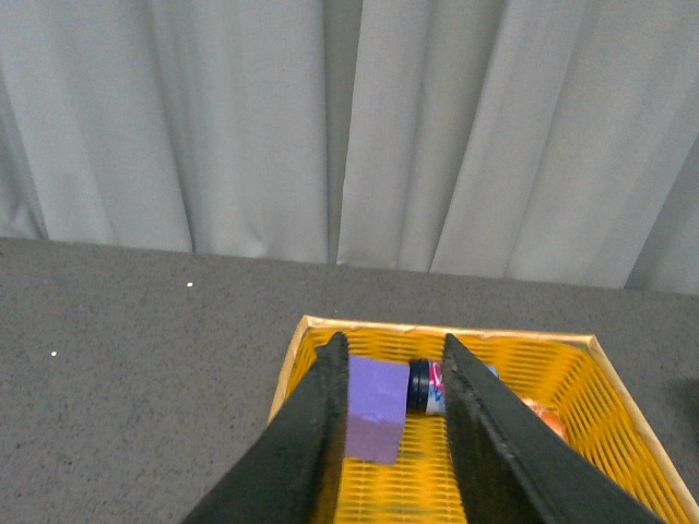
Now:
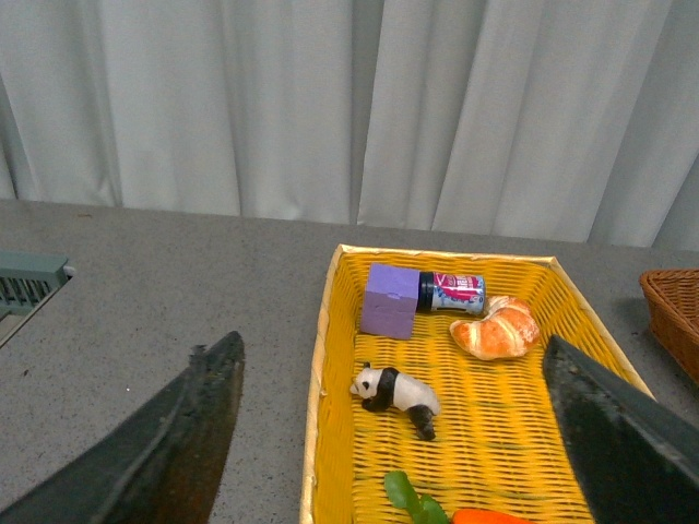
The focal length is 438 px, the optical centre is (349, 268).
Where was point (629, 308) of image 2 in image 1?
[689, 396]
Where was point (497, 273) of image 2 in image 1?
[515, 356]
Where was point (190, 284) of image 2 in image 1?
[108, 363]
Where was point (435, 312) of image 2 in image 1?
[431, 415]
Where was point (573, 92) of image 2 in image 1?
[624, 104]
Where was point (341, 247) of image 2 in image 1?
[306, 320]
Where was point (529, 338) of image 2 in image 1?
hidden
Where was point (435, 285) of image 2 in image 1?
[431, 383]
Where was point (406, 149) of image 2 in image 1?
[398, 176]
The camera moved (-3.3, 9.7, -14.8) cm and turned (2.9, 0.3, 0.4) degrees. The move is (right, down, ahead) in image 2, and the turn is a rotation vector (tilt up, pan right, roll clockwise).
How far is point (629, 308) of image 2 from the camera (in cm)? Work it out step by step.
In image 1: (689, 396)
Lens distortion: small
With the camera's turn undone = (689, 396) rotated by (-2.9, -0.3, -0.4) degrees = (692, 417)
Parallax in y = 417 − 308 = 109 px
Pixels from centre = 417 − 268 = 149 px
Depth = (focal length × move down − pixels from centre × move ahead) ÷ parallax = (438 × 9.7 − 149 × (-14.8)) ÷ 109 = (4248.6 − (-2205.2)) ÷ 109 = 6453.8 ÷ 109 = 59.2 cm
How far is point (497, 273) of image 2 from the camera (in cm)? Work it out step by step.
In image 1: (515, 356)
Lens distortion: small
With the camera's turn undone = (515, 356) rotated by (-2.9, -0.3, -0.4) degrees = (515, 378)
Parallax in y = 378 − 273 = 105 px
Pixels from centre = 378 − 268 = 110 px
Depth = (focal length × move down − pixels from centre × move ahead) ÷ parallax = (438 × 9.7 − 110 × (-14.8)) ÷ 105 = (4248.6 − (-1628)) ÷ 105 = 5876.6 ÷ 105 = 56.0 cm
